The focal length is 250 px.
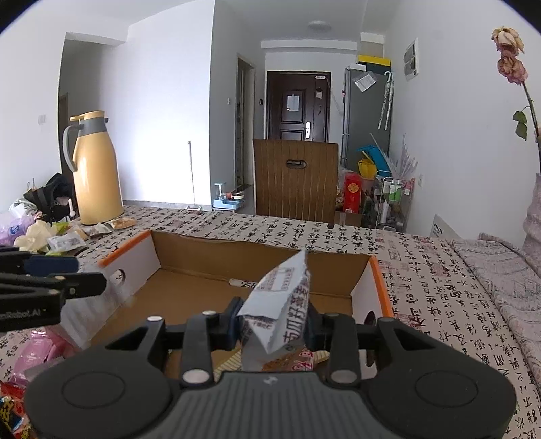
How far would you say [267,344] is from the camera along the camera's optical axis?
95mm

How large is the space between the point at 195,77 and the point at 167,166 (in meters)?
1.12

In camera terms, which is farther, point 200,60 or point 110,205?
point 200,60

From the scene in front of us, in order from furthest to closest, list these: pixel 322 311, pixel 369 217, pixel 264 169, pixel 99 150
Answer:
pixel 369 217 > pixel 264 169 > pixel 99 150 > pixel 322 311

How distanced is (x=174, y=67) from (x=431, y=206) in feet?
9.54

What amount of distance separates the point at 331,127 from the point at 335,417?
15.564 ft

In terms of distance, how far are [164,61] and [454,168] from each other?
120.84 inches

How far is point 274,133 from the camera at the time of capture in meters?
4.39

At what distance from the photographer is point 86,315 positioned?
23.1 cm

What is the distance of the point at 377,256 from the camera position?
450 millimetres

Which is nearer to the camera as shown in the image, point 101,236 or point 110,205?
point 101,236

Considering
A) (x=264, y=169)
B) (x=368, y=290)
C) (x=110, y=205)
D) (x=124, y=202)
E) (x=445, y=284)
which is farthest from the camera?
(x=124, y=202)

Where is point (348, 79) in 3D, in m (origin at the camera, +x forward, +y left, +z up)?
(2.330, -0.878, 1.886)

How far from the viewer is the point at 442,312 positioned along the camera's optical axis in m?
0.30

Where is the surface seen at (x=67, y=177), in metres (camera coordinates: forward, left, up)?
(1.829, 2.040, 0.669)

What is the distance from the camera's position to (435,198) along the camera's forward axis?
4.191 ft

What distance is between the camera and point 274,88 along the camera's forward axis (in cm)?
403.3

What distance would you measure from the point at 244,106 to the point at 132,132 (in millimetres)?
1802

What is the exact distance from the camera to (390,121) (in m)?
2.41

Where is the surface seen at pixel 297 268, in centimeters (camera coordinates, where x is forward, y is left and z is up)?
(12.4, -1.3, -1.2)

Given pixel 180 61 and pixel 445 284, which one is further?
pixel 180 61

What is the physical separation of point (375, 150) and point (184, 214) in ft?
7.36

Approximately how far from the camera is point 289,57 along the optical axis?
143.16 inches
